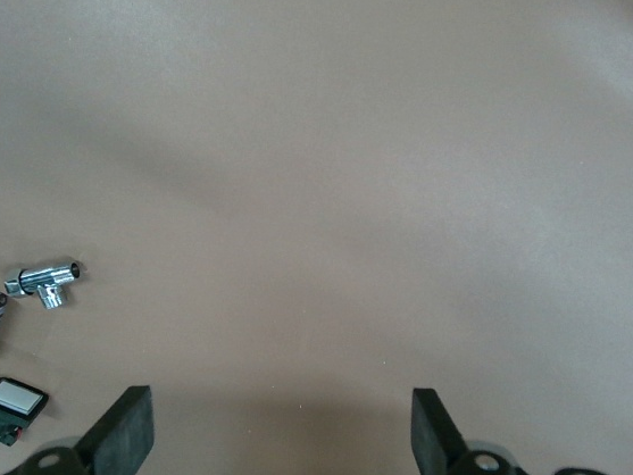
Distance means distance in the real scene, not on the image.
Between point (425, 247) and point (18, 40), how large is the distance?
1.264 feet

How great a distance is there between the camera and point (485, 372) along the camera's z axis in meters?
0.444

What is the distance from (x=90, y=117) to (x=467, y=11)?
326 millimetres

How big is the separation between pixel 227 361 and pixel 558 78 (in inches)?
15.53

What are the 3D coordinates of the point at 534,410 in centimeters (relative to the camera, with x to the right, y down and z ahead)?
(22.8, 18.2, 45.8)

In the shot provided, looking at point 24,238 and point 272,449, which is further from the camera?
point 272,449

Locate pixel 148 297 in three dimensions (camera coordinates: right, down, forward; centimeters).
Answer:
(-15.7, 5.6, 40.8)

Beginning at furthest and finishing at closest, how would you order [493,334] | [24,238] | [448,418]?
1. [493,334]
2. [24,238]
3. [448,418]

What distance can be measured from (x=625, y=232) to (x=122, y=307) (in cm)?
48.0

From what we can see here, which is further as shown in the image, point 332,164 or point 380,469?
point 380,469

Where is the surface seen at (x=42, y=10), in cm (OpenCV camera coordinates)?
(-21.8, -18.1, 34.8)

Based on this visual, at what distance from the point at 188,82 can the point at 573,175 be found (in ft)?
1.146

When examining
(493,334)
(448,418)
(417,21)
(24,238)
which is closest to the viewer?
(448,418)

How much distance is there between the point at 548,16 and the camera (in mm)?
370

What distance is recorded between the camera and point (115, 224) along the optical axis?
1.279ft

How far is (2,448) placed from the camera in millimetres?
437

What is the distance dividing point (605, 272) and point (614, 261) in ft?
0.041

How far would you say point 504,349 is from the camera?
1.440ft

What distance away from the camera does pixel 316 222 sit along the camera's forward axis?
39.9cm

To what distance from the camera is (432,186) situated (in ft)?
1.303

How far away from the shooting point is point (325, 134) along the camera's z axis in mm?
381

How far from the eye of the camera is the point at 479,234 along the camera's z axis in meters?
0.410

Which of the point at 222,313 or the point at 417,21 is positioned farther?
the point at 222,313
